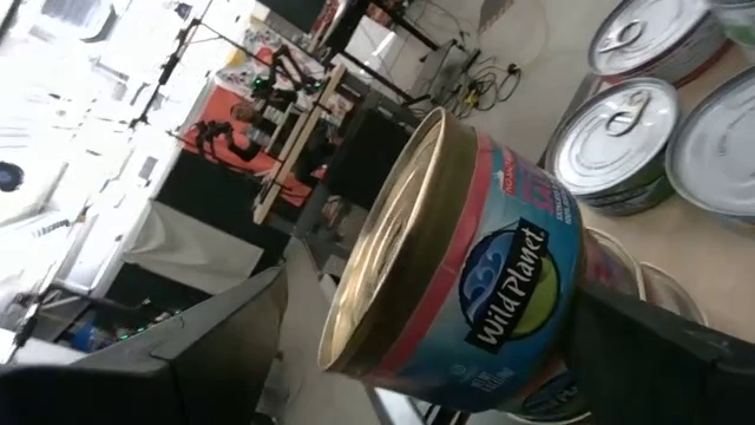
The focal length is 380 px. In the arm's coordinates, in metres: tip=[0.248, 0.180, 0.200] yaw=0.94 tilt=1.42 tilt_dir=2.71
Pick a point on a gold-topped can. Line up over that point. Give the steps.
Gold-topped can: at (472, 266)
Going straight down, the gripper lands at: (659, 422)
Error right in the picture ≈ 0.021 m (measured parallel to the ground, though from here the point appears left of the landing spot)
Error up in the picture ≈ -0.014 m (measured parallel to the ground, though from here the point appears above the landing spot)
Picture right, in the arm's axes = (cos(yaw), sin(yaw)) = (cos(0.94), sin(0.94)) = (0.590, 0.808)
Picture up, in the arm's axes = (-sin(yaw), cos(yaw)) = (-0.808, 0.590)
Move = error right × picture right + error up × picture up = 0.021 × (0.590, 0.808) + (-0.014) × (-0.808, 0.590) = (0.024, 0.009) m
Target = tip + move = (0.248, 0.180) + (0.024, 0.009) = (0.272, 0.189) m
Length of the move = √(0.024² + 0.009²) = 0.026 m
Lined up before moving (within 0.02 m)? 0.026 ≥ 0.02, so no
